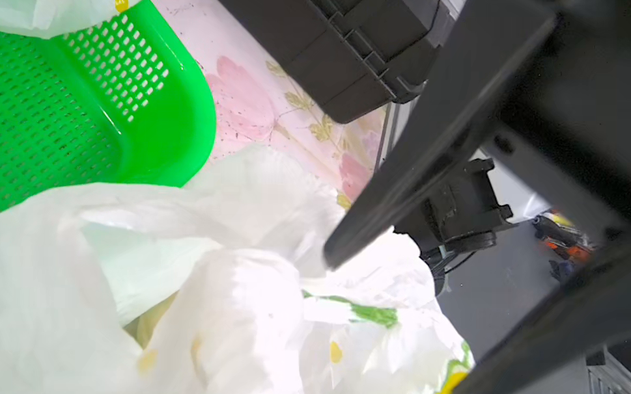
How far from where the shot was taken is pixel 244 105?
0.494 m

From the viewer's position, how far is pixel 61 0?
9.71 inches

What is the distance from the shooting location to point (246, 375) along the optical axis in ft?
0.278

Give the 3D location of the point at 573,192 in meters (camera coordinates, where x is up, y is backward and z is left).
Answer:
(0.002, -0.151, -0.076)

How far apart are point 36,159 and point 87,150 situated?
1.68 inches

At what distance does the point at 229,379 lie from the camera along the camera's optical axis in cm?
8.4

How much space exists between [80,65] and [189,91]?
4.36 inches

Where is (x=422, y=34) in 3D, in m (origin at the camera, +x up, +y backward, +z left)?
(0.161, -0.479, -0.107)

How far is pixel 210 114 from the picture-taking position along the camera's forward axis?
331 mm

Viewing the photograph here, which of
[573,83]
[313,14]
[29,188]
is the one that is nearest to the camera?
[573,83]

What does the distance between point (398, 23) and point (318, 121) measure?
0.153m

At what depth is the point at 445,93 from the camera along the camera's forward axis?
0.119 m

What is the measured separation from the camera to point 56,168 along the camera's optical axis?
320mm

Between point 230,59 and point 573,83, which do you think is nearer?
point 573,83

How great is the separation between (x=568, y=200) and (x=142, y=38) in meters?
0.296

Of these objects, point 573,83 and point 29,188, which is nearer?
point 573,83

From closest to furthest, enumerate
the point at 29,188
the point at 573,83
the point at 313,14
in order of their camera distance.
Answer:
the point at 573,83 → the point at 29,188 → the point at 313,14

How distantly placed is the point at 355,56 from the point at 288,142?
4.67 inches

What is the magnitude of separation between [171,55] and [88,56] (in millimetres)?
83

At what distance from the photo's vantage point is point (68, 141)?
33.3 centimetres

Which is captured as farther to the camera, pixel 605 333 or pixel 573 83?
pixel 573 83

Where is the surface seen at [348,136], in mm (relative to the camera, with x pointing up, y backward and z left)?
(79, -606, -38)

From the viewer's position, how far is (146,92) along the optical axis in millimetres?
344
